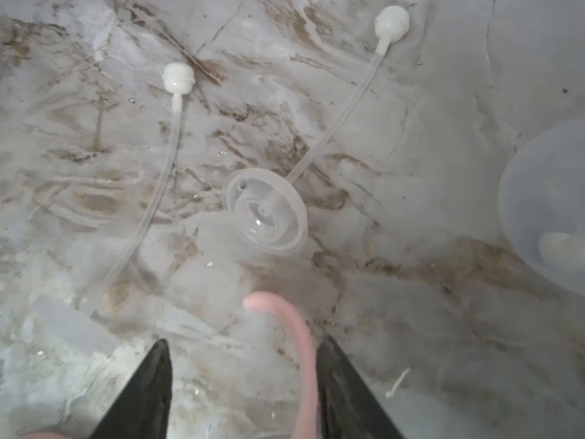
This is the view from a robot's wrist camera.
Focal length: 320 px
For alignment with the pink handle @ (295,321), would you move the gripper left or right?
right
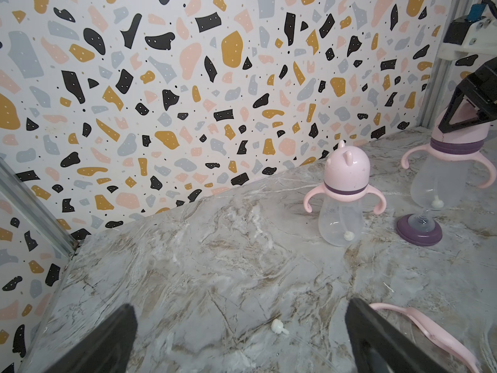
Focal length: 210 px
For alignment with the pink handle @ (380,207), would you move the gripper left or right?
right
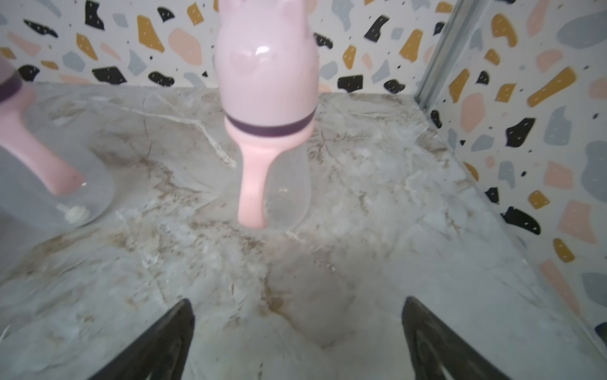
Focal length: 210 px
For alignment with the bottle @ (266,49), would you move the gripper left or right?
left
